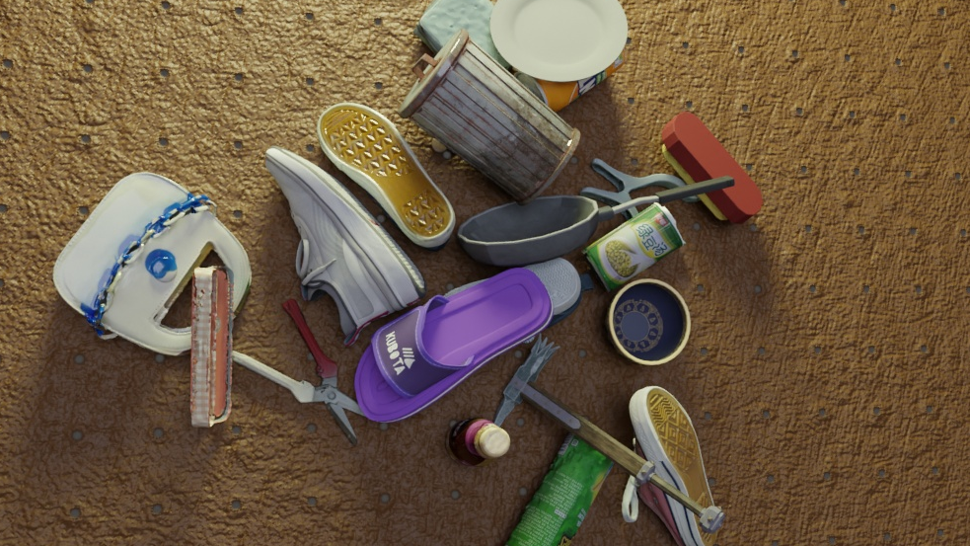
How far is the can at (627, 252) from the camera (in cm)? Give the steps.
Opposite edges: (595, 272), (675, 220)
True size ~ 12.5 cm
Size in pixels = sqrt((675 - 595)**2 + (272 - 220)**2) = 95 px
Focal length ~ 910 px
Distance = focal length * true size / size in pixels = 910 * 12.5 / 95 = 119.7 cm
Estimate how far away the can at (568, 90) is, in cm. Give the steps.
Opposite edges: (515, 75), (623, 59)
True size ~ 14.6 cm
Size in pixels = sqrt((623 - 515)**2 + (75 - 59)**2) = 109 px
Distance = focal length * true size / size in pixels = 910 * 14.6 / 109 = 121.9 cm
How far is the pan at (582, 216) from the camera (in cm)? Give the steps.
Opposite edges: (460, 241), (733, 185)
True size ~ 35.1 cm
Size in pixels = sqrt((733 - 460)**2 + (241 - 185)**2) = 279 px
Distance = focal length * true size / size in pixels = 910 * 35.1 / 279 = 114.5 cm
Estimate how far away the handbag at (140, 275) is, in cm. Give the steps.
Opposite edges: (90, 325), (213, 202)
True size ~ 20.1 cm
Size in pixels = sqrt((213 - 90)**2 + (325 - 202)**2) = 174 px
Distance = focal length * true size / size in pixels = 910 * 20.1 / 174 = 105.1 cm
